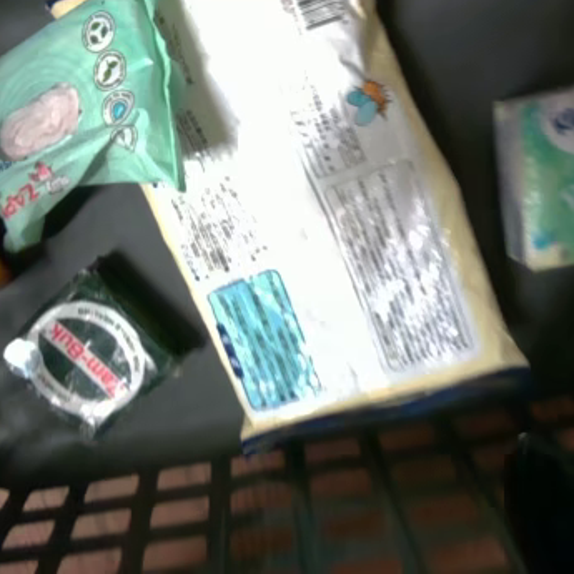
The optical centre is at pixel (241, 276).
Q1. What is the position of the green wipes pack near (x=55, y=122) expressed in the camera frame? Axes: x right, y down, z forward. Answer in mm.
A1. (-69, -57, 200)

